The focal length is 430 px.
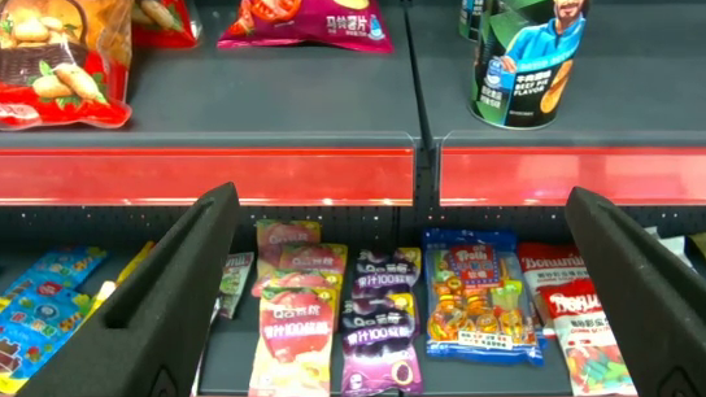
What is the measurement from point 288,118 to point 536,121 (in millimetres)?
180

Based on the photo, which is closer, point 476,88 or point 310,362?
point 476,88

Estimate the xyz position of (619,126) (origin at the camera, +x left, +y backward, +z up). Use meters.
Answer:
(-0.193, -0.297, 0.052)

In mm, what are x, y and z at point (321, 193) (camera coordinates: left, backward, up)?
(21, -298, 3)

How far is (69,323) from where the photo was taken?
69.5cm

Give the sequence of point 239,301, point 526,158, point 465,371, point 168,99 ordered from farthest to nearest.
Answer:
1. point 239,301
2. point 465,371
3. point 168,99
4. point 526,158

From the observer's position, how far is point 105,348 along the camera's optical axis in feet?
0.24

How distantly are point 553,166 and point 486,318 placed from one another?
37.8 centimetres

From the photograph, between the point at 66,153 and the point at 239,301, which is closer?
the point at 66,153

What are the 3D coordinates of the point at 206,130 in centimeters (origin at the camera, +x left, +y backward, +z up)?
(10.3, -31.3, 4.8)

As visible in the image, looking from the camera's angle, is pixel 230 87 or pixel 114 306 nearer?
pixel 114 306

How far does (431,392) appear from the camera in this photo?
1.834 ft

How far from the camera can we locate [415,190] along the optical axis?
1.022ft

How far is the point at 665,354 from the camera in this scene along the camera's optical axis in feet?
0.26

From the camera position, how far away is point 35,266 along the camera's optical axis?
781 mm

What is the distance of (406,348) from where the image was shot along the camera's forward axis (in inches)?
23.34

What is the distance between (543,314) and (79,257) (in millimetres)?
809

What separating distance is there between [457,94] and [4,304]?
0.82 meters

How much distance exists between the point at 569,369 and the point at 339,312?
34.1 centimetres

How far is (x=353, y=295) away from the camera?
67.1 cm

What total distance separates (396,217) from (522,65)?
0.48m

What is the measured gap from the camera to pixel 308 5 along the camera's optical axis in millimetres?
397

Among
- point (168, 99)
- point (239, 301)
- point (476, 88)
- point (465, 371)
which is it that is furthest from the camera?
point (239, 301)
